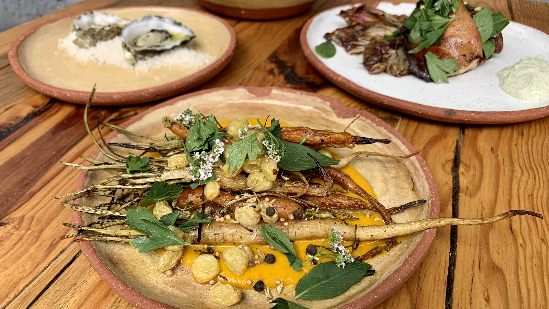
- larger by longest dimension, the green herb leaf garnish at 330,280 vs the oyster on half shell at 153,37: the oyster on half shell
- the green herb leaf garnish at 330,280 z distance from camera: 0.235 metres
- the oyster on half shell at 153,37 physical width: 0.041 metres
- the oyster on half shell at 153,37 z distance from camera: 0.444 metres
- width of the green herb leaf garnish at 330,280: 0.020 metres
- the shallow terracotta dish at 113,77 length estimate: 0.210 metres
